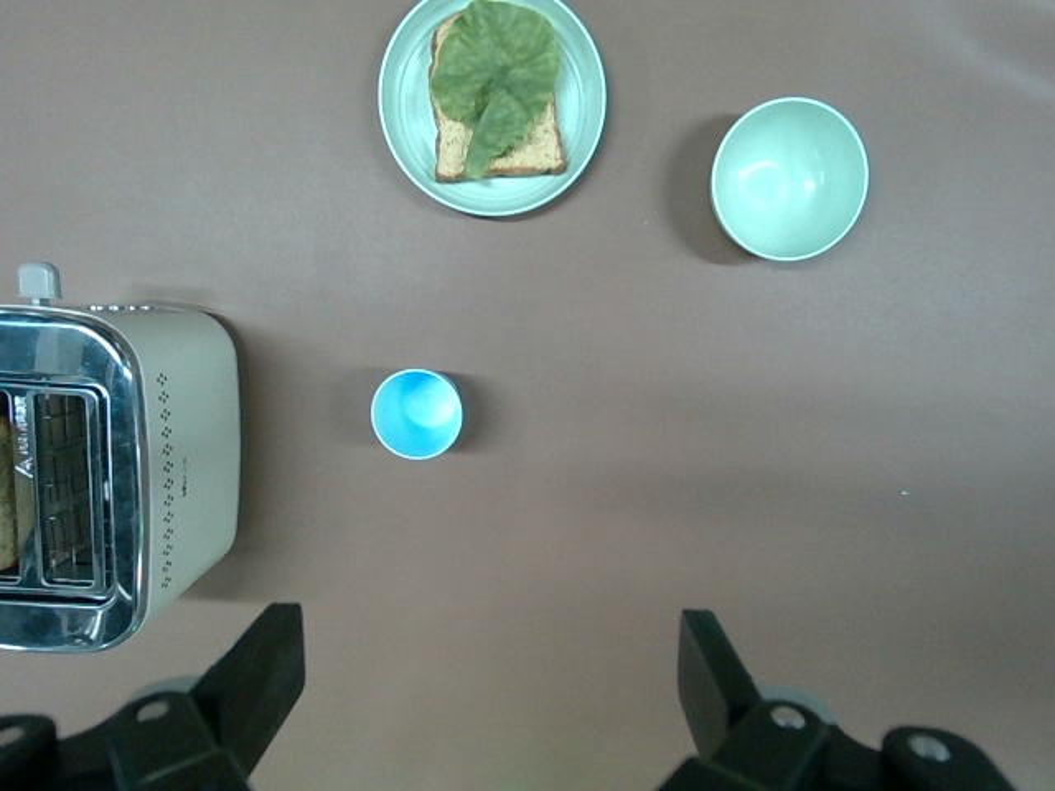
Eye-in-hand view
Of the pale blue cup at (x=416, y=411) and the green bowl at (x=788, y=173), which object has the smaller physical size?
pale blue cup
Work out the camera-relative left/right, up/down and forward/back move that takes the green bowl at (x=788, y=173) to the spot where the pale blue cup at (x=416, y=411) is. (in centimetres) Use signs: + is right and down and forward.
[-34.4, +21.6, +3.6]
